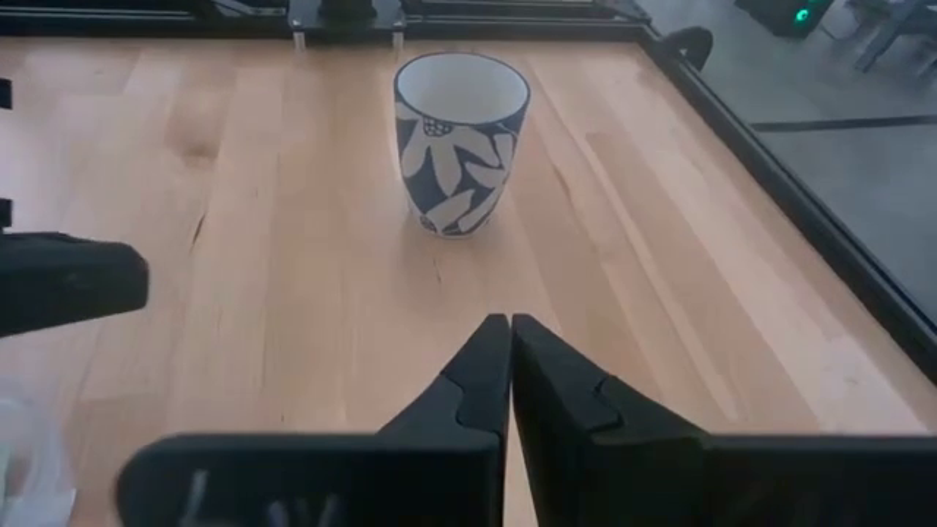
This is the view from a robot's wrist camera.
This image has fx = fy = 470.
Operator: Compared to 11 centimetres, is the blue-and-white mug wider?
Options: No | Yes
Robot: No
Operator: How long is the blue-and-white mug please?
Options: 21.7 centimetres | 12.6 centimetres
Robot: 12.6 centimetres
